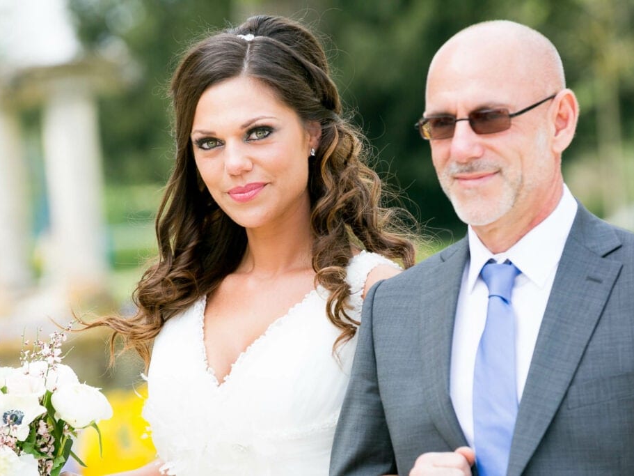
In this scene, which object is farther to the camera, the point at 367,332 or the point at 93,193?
the point at 93,193

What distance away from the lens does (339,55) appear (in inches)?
637

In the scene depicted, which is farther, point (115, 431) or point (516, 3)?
point (516, 3)

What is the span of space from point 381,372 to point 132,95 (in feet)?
65.5

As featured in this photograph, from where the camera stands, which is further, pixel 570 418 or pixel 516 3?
pixel 516 3

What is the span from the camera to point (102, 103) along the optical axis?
891 inches

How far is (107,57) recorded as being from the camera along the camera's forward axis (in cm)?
1169

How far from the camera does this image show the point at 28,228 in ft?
45.9

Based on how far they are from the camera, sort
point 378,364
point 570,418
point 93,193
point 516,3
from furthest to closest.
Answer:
point 516,3 > point 93,193 > point 378,364 > point 570,418

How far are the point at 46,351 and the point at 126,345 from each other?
0.81 metres

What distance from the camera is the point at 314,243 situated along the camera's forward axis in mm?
3772

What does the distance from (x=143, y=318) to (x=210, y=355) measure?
17.8 inches

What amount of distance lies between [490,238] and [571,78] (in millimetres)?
19716

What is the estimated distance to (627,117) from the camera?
24890 millimetres

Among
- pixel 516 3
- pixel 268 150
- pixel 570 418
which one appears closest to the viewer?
pixel 570 418

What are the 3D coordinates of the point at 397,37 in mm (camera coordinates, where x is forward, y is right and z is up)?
(16355, 1443, 3571)

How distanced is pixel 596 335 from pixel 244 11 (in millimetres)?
11418

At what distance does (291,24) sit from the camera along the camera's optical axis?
12.5 ft

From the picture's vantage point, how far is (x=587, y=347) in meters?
2.33

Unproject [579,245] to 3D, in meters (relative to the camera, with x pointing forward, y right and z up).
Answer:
(2.48, 0.71, -0.02)

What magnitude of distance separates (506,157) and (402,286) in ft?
1.93

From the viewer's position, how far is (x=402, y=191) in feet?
14.8

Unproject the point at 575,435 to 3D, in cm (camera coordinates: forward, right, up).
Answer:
(229, 65, -49)
